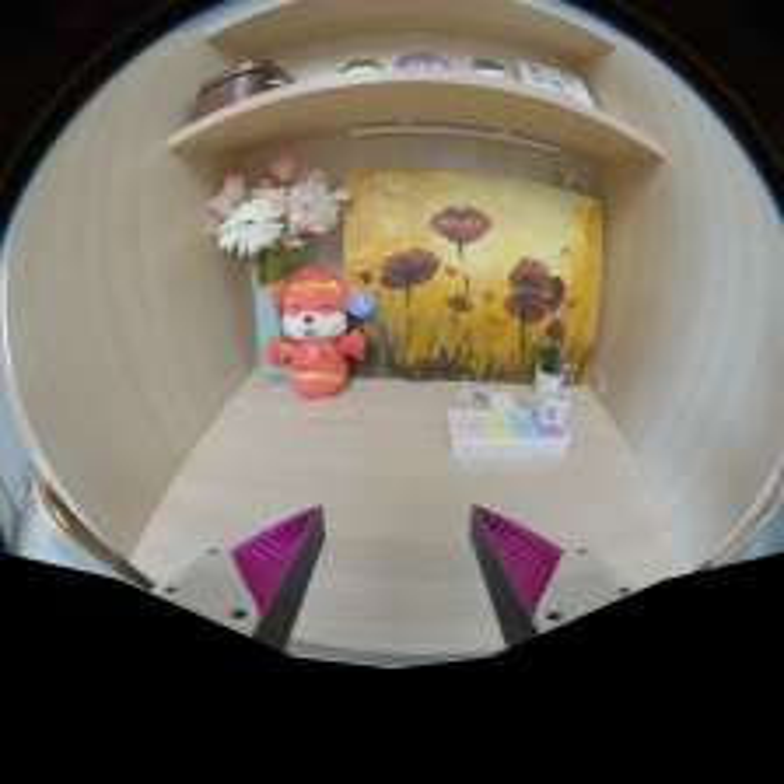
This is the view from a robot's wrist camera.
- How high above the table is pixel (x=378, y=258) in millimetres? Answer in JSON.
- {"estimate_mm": 229}
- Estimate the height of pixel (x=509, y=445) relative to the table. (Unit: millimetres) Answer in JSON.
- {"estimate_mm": 26}
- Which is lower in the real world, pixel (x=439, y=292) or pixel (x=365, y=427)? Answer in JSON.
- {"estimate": "pixel (x=365, y=427)"}
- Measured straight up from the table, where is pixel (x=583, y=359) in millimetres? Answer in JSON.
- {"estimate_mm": 61}
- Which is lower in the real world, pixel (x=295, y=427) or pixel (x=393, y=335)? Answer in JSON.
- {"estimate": "pixel (x=295, y=427)"}
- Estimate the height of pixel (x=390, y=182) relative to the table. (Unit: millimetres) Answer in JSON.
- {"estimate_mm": 372}
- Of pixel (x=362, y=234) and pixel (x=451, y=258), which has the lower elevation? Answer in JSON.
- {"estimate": "pixel (x=451, y=258)"}
